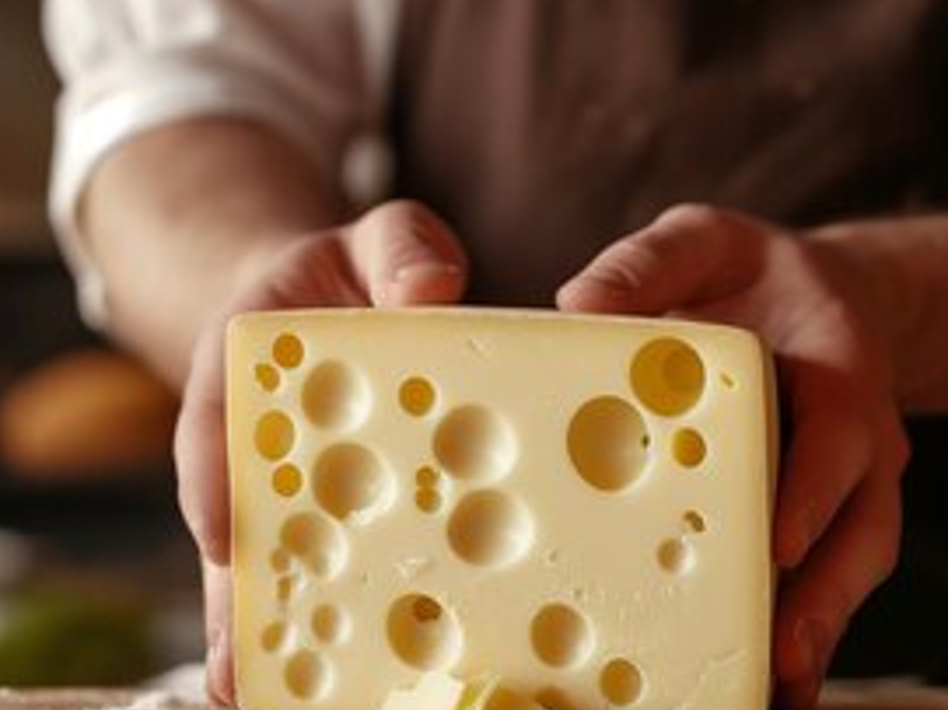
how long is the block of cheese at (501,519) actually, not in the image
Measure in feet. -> 0.6
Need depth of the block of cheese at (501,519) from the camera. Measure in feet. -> 4.4
